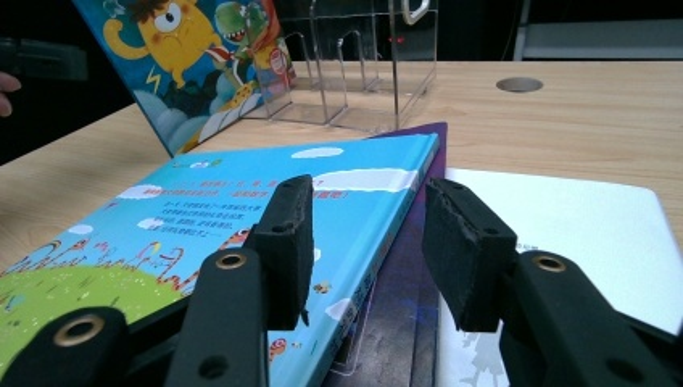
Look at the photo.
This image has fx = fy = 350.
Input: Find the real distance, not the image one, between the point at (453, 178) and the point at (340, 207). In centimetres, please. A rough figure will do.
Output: 8 cm
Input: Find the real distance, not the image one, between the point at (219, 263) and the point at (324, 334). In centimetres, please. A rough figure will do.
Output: 6 cm
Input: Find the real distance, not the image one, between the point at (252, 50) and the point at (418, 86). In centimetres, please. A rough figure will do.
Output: 20 cm
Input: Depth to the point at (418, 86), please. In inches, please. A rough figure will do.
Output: 15 in
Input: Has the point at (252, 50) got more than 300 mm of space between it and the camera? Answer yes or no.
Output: yes
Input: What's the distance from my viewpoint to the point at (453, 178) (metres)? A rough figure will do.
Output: 0.21 m
